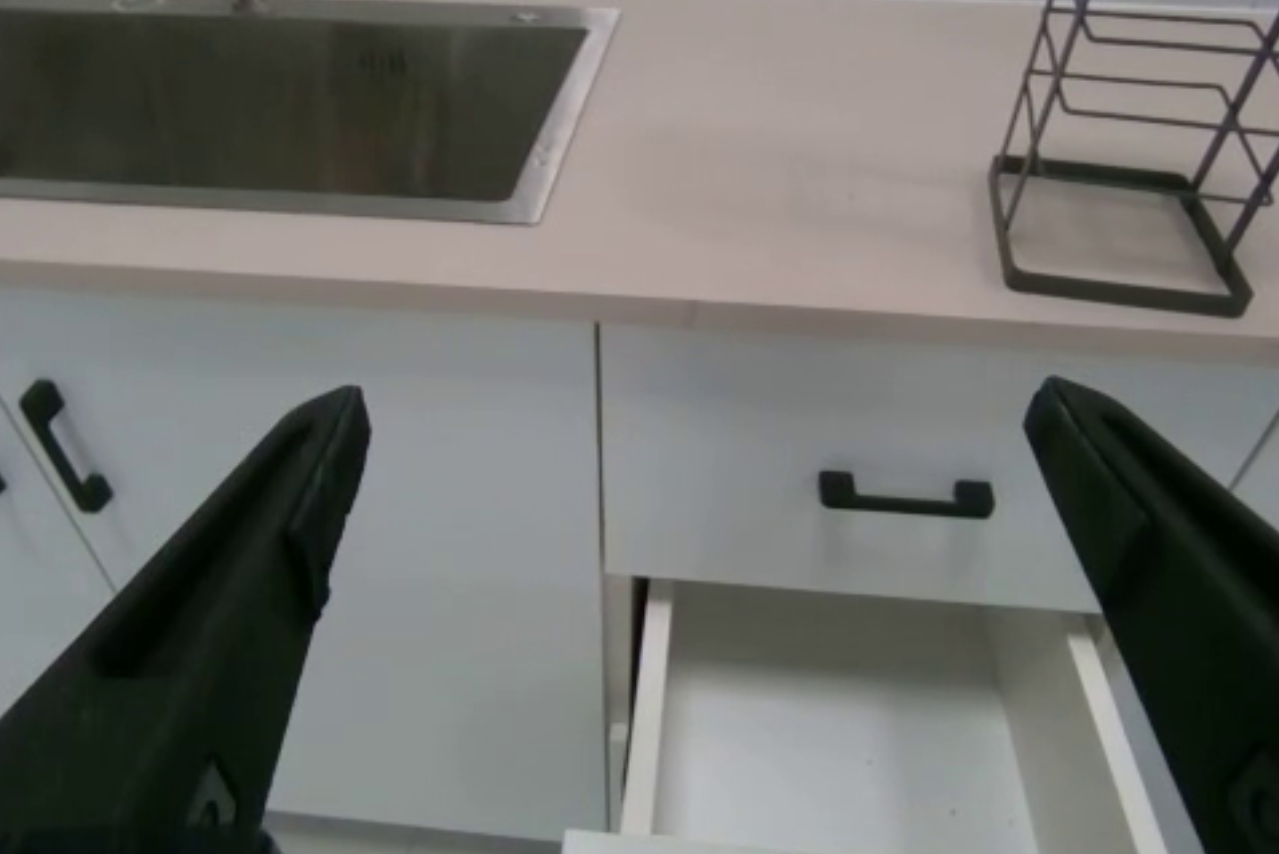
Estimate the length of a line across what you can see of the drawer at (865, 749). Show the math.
Actual size ≈ 32.3 cm
Opposite edges: (632, 731), (1138, 772)
Size in pixels = √((1138 - 632)² + (772 - 731)²) = 508 px
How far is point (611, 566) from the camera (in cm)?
59.8
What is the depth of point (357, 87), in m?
0.833
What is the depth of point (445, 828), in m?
0.871
